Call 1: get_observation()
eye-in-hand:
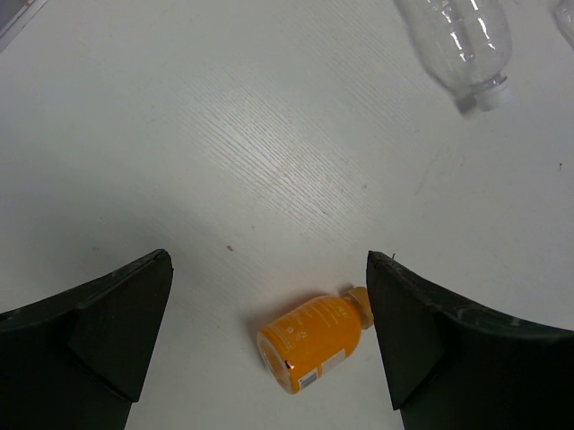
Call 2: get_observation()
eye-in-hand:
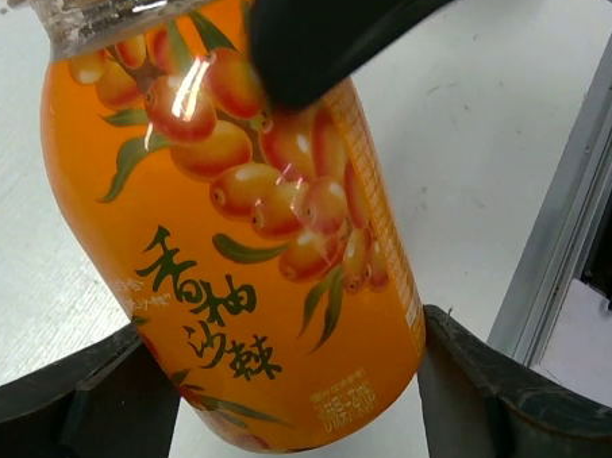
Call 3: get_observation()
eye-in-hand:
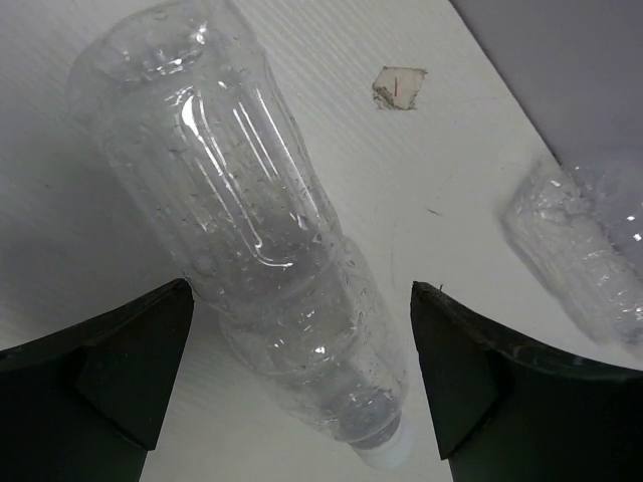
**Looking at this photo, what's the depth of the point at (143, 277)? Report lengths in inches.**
7

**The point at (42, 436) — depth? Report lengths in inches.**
3

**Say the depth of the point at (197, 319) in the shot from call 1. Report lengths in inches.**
13

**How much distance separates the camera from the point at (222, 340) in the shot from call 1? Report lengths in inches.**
14

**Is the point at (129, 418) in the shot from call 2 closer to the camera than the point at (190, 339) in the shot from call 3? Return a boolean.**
true

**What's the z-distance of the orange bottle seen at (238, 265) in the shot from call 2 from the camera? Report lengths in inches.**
4

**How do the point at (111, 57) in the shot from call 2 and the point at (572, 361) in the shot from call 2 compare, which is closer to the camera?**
point at (111, 57) in the shot from call 2

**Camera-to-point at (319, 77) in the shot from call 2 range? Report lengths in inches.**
3

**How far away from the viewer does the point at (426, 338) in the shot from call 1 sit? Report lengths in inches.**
3

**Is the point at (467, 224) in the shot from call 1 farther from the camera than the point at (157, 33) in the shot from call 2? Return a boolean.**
true

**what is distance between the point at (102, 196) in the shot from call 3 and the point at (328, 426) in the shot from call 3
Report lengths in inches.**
6

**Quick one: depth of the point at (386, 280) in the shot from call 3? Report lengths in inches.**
9

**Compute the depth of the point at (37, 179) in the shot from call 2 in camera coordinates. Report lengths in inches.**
16

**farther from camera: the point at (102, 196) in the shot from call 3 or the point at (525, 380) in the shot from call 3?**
point at (102, 196) in the shot from call 3

